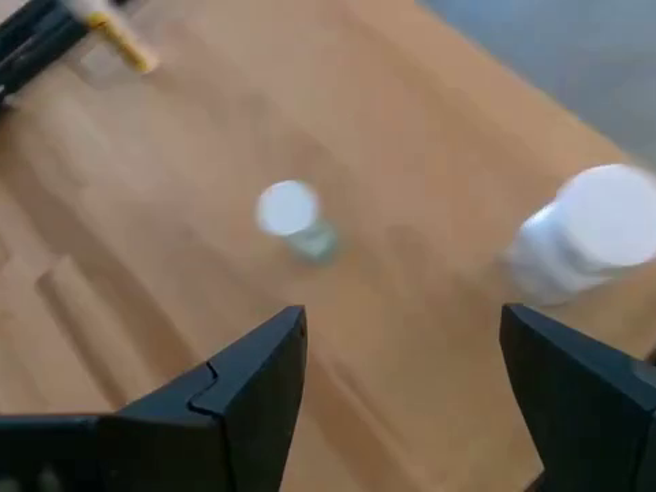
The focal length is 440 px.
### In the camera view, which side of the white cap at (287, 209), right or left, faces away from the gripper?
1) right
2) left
2) left

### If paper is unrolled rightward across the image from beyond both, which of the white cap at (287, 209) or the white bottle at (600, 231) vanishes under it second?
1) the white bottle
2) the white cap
1) the white bottle

